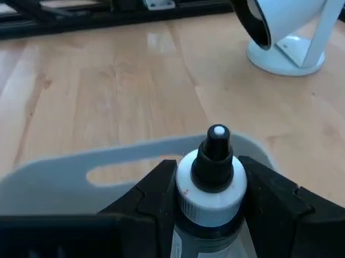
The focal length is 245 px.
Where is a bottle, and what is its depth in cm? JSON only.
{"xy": [211, 184], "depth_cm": 8.5}
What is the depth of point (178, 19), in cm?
44.2
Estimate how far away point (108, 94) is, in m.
0.294
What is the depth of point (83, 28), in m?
0.417
